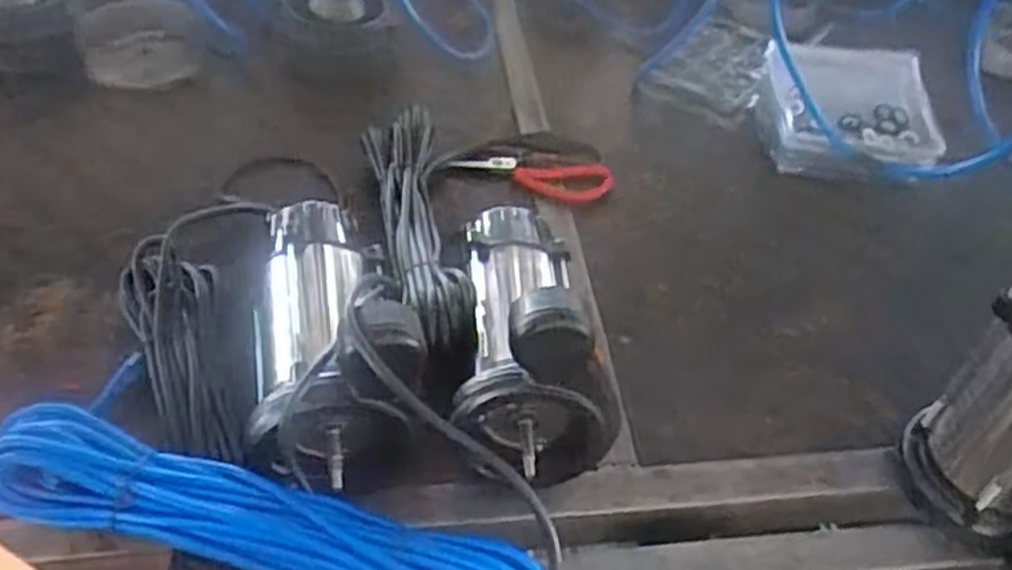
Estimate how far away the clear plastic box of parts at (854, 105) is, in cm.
94.2
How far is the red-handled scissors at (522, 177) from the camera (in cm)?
90.2
